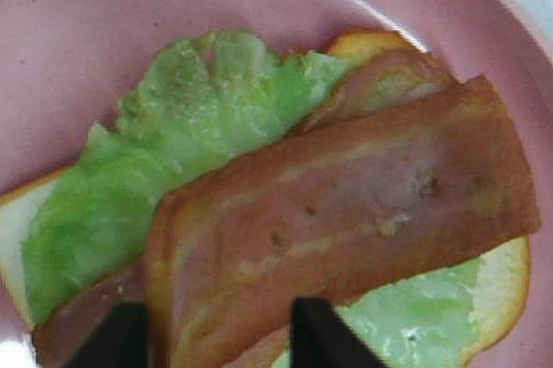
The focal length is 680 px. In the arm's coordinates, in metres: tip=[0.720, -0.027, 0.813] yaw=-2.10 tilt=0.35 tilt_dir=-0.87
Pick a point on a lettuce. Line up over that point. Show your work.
Lettuce: pixel (179, 134)
Spot straight below the gripper: (201, 319)
Gap right in the picture: about -0.002 m
Gap up in the picture: about 0.039 m
Picture right, in the arm's axes = (cos(yaw), sin(yaw)) = (cos(-2.10), sin(-2.10)) = (-0.505, -0.863)
Picture up, in the arm's axes = (-sin(yaw), cos(yaw)) = (0.863, -0.505)
Move = gap right * picture right + gap up * picture up = -0.002 * (-0.505, -0.863) + 0.039 * (0.863, -0.505) = (0.035, -0.018) m
Goal = tip + move = (0.720, -0.027) + (0.035, -0.018) = (0.755, -0.045) m
Distance to move = sqrt(0.035^2 + (-0.018)^2) = 0.039 m
Lined up before moving (within 0.02 m)? 0.039 >= 0.02, so no
